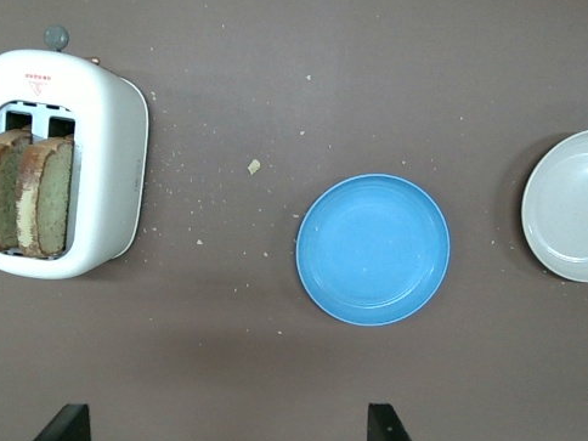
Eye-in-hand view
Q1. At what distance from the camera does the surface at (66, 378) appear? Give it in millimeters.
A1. 629mm

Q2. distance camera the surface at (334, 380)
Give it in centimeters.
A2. 65.7cm

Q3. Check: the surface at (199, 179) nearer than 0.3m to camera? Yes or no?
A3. No

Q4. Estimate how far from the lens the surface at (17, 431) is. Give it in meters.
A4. 0.634m

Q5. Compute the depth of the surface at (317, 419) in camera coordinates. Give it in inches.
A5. 26.1in

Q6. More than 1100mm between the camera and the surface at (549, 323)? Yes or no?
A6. No

